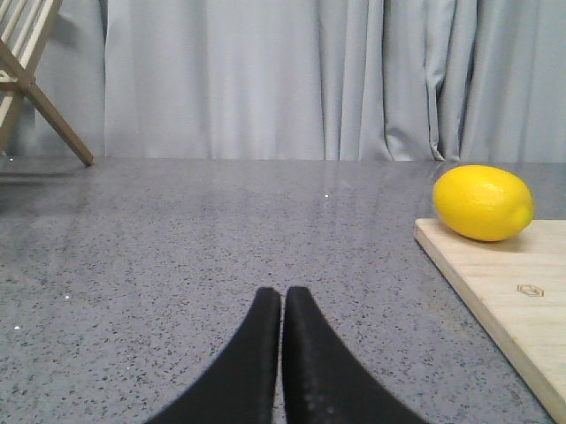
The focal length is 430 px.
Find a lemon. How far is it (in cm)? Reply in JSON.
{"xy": [484, 201], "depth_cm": 35.6}
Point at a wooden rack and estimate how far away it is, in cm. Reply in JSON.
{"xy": [26, 62], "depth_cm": 53.0}
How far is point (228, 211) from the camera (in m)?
0.504
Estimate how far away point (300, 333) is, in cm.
8.8
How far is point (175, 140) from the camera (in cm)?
74.4
